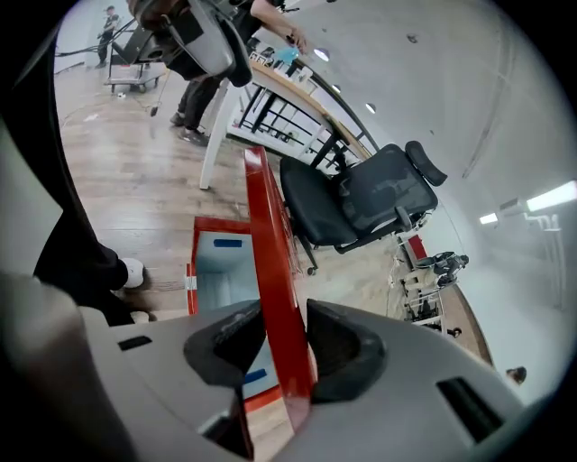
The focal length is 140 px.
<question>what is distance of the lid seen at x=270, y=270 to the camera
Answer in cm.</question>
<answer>That's 9.6 centimetres.</answer>
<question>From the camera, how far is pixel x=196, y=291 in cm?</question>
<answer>It's 31.9 centimetres away.</answer>
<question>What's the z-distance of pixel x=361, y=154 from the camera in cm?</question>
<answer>90.4 centimetres or so.</answer>
